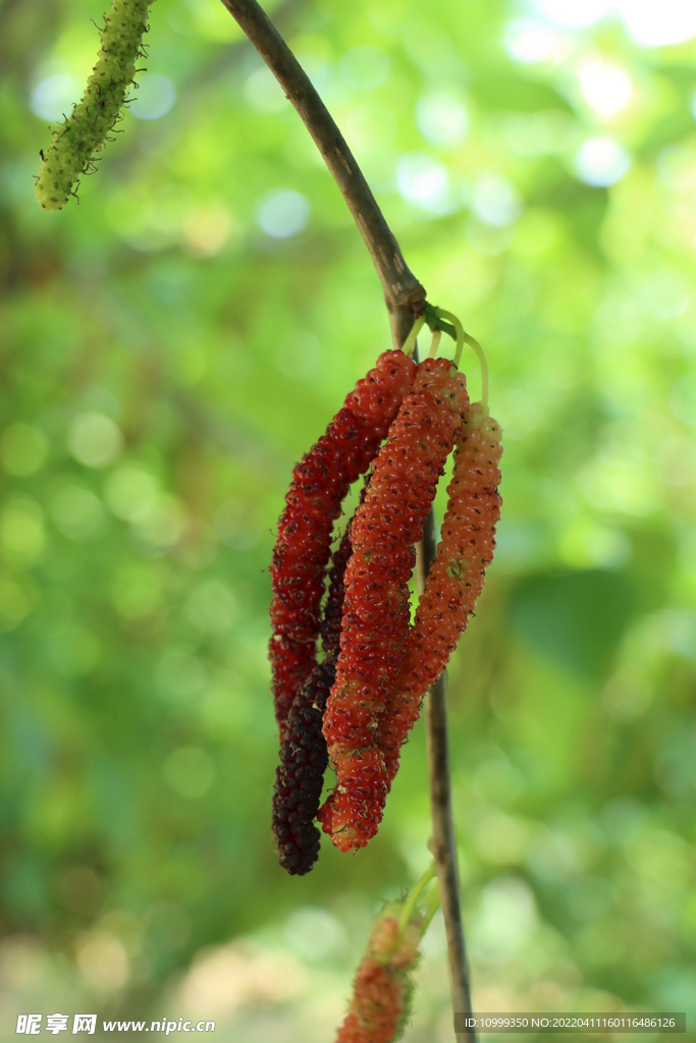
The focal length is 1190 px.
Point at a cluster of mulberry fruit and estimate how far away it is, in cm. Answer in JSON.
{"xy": [371, 594], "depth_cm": 18.9}
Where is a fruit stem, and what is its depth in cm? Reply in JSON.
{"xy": [477, 351], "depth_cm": 21.4}
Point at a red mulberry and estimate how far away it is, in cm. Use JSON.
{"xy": [385, 597], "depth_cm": 18.9}
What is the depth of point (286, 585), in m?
0.205
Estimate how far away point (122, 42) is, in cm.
18.2
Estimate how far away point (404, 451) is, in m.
0.192
